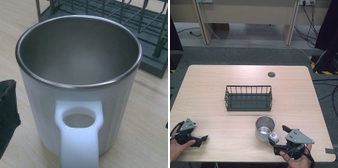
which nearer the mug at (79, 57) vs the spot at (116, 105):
The spot at (116, 105).
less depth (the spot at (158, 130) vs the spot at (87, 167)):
The spot at (87, 167).
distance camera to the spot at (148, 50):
28.0 cm.
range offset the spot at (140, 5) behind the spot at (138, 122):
20.6 cm.
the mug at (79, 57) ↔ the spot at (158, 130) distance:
11.0 cm.
